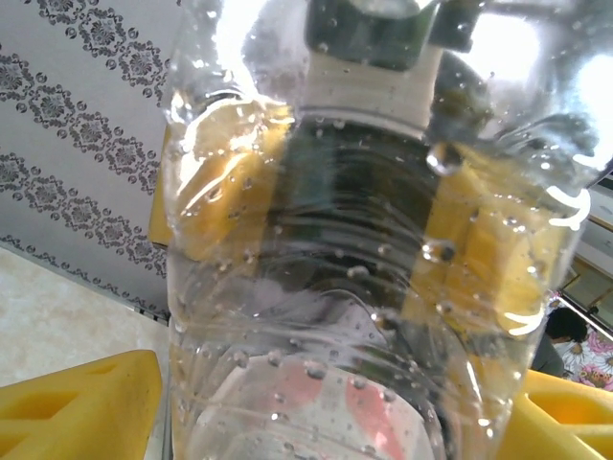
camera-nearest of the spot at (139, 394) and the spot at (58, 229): the spot at (139, 394)
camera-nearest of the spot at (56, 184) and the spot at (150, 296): the spot at (56, 184)
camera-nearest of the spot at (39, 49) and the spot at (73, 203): the spot at (39, 49)
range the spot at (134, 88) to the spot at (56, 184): 20.5 centimeters
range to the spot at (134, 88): 56.4 centimeters
